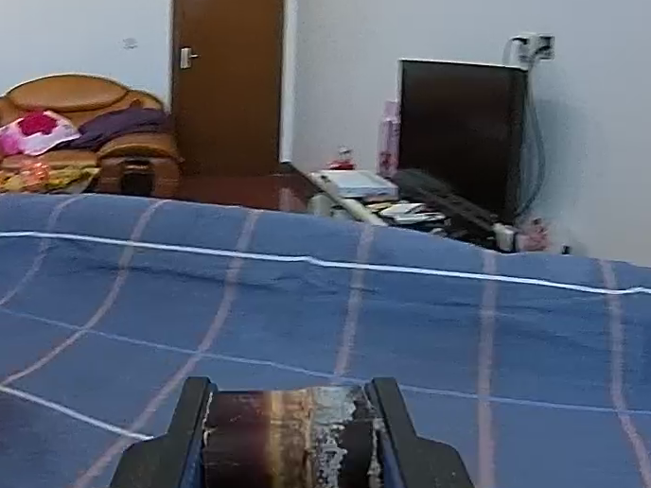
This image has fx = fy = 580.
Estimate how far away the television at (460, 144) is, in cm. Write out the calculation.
Actual span ~ 41.5 cm
Edge pixels: (457, 194), (465, 62)
Span in pixels = sqrt((465 - 457)**2 + (194 - 62)**2) = 132 px
Depth = focal length * actual span / span in pixels = 580 * 41.5 / 132 = 182.3 cm
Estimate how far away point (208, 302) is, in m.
0.40
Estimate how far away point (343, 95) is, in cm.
330.0
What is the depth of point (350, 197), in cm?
212.4
